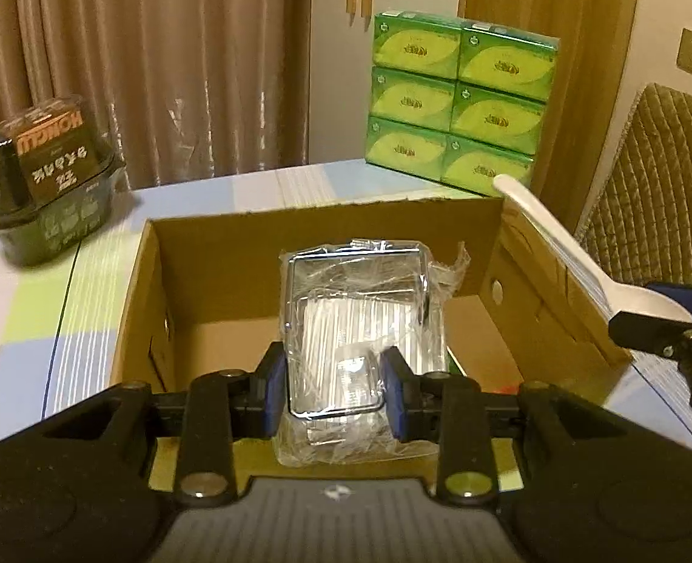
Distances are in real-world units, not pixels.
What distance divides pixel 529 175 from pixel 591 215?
1.430 ft

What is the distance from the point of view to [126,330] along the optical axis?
25.2 cm

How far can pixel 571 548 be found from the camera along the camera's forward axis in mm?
46

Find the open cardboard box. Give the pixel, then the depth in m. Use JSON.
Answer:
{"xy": [201, 283], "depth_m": 0.377}

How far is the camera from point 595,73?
742 mm

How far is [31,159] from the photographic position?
14.65 inches

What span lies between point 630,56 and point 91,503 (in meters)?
1.061

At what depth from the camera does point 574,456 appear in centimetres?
6.4

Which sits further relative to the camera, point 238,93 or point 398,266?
point 238,93

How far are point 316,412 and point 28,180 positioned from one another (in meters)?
0.417

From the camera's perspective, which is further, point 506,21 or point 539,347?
point 506,21

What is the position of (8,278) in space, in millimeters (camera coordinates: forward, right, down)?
(434, -407, 6)

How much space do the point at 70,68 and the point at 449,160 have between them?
0.985m

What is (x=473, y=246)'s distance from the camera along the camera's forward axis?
0.423 meters

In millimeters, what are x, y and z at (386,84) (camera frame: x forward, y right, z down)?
(589, 57, -275)

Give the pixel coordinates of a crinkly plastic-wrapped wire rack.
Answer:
(355,319)

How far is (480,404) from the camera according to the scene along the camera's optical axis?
88 mm

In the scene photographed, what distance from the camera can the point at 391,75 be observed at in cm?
57.9

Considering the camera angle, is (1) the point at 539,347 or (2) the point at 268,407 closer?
(2) the point at 268,407
